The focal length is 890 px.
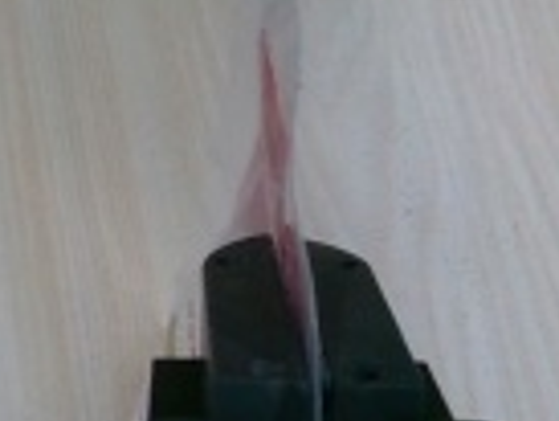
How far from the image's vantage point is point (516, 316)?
295 millimetres

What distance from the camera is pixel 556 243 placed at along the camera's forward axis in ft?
1.00

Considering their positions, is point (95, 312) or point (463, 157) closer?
point (95, 312)

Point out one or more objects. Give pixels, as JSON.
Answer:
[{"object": "pouch", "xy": [275, 185]}]

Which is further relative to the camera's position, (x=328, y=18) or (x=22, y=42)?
(x=328, y=18)

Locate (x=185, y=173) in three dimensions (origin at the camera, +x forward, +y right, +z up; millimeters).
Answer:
(292, -31, 12)

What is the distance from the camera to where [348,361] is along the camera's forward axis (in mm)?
81

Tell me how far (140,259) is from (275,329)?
0.651 feet

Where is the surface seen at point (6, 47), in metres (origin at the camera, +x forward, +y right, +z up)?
(0.296, -0.093, 0.055)

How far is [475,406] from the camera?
28.4cm

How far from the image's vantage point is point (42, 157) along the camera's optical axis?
28.6cm

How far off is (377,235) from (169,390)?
216 mm

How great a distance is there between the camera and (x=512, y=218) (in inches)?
12.03

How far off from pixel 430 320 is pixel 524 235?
0.148ft

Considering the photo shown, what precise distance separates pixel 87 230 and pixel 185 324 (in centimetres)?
4.4

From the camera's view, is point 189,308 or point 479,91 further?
point 479,91

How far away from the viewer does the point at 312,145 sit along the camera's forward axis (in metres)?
0.30

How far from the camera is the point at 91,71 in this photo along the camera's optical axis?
0.978ft
